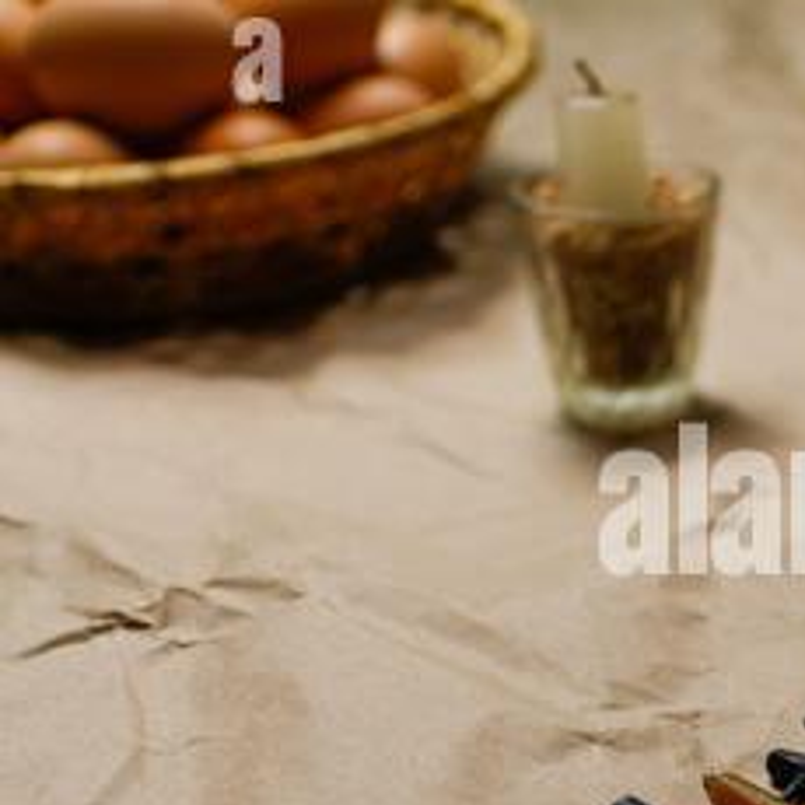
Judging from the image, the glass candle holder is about 6.2 cm long.
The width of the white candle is 2.0 cm.
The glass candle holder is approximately 3.9 cm in width.
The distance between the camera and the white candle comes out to 75.2 cm.
